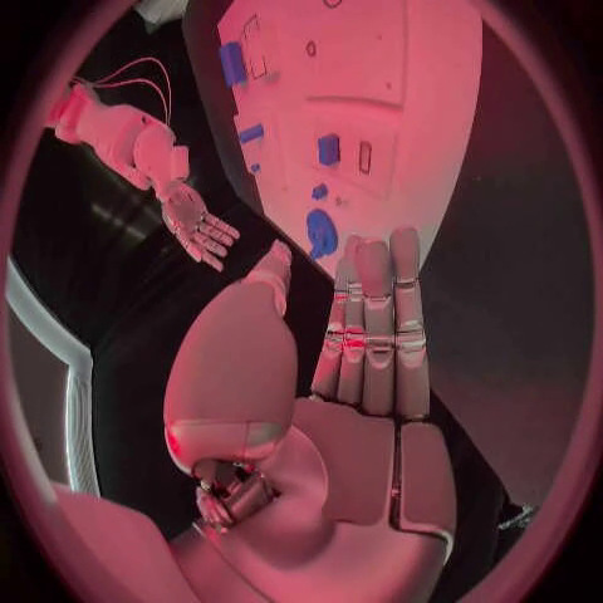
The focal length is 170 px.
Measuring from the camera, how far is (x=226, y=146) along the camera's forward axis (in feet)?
1.30

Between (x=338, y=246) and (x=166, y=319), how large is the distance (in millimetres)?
916

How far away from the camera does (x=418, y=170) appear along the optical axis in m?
0.10

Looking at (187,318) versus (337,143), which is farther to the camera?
(187,318)

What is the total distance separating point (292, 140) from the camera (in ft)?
0.62

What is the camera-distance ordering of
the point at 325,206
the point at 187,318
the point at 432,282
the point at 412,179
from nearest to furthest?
1. the point at 412,179
2. the point at 432,282
3. the point at 325,206
4. the point at 187,318

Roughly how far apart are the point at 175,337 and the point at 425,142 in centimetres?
93.9

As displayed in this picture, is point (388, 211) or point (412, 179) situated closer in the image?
point (412, 179)

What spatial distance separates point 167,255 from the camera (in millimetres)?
920

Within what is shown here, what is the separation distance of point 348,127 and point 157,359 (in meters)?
0.97

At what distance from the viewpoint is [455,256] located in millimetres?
106

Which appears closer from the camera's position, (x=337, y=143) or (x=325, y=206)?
(x=337, y=143)

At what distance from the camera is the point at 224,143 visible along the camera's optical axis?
0.41m

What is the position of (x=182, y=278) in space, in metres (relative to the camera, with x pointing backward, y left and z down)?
(-0.825, 0.700, -0.106)

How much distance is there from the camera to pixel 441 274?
12.6cm

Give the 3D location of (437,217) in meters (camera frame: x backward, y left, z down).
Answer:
(-0.104, -0.106, -0.053)

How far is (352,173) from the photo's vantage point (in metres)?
0.15

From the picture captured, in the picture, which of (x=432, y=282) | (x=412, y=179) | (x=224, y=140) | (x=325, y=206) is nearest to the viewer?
(x=412, y=179)

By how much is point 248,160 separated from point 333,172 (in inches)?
9.30

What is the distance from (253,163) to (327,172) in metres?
0.20

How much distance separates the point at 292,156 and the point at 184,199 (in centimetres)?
19.8

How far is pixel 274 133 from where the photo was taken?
0.655 feet

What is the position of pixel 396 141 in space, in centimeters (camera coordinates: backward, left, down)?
(-9.7, -7.1, -9.9)
